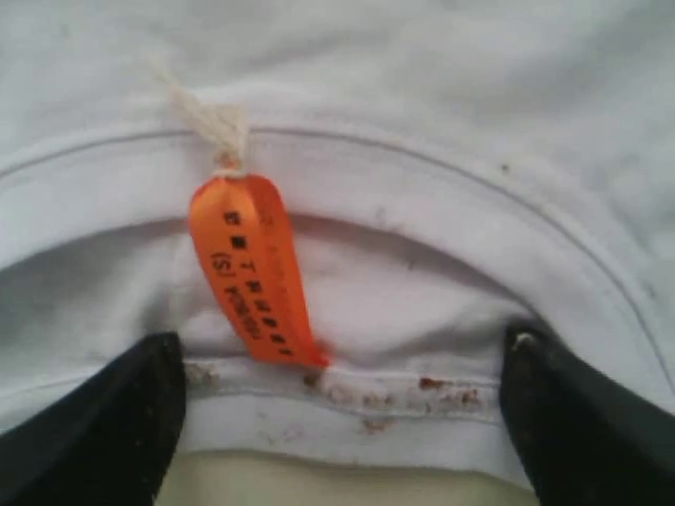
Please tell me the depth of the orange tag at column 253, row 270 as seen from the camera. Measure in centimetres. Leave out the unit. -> 9.7
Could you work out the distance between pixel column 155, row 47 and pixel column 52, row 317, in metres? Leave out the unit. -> 0.062
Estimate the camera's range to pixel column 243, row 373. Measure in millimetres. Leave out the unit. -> 121
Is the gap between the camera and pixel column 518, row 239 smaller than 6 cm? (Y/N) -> N.
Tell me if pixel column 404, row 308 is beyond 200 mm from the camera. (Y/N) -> N.
